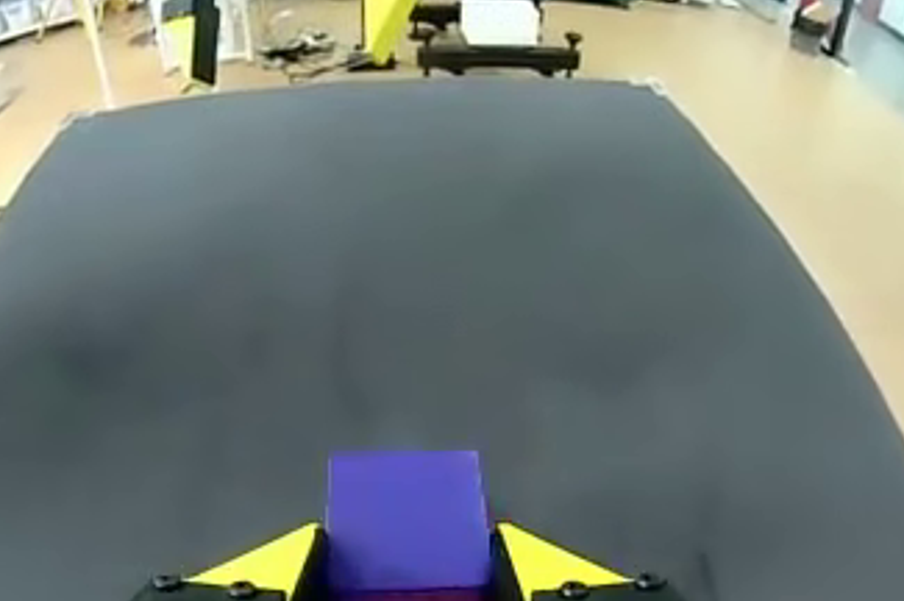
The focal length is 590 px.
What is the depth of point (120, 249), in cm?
39.6
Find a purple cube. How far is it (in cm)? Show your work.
Pixel: (407, 527)
Edge pixels: (326, 524), (484, 517)
Size in pixels = sqrt((484 - 326)^2 + (524 - 517)^2) = 158 px
Physical size: about 2.9 cm
Distance from the camera = focal length * physical size / size in pixels = 590 * 2.9 / 158 = 10.8 cm
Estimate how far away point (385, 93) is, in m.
0.57
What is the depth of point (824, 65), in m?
3.03
